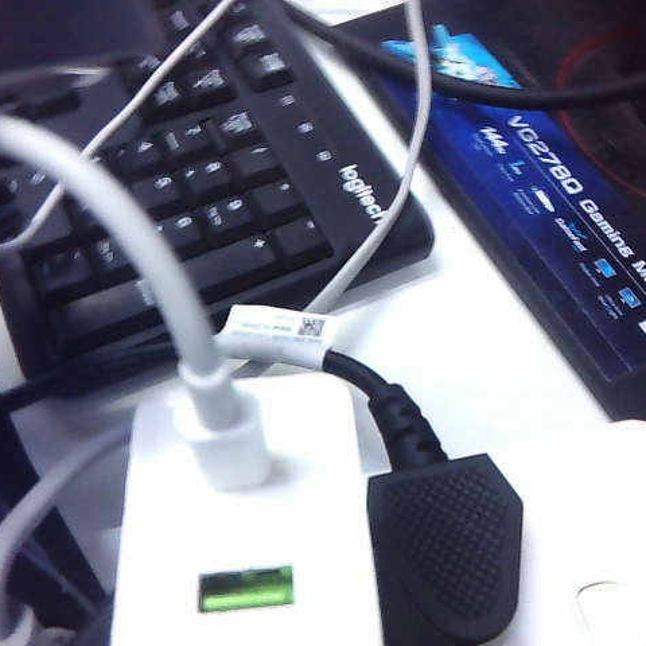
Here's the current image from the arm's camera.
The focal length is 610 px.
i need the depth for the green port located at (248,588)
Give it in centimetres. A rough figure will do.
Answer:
8 centimetres
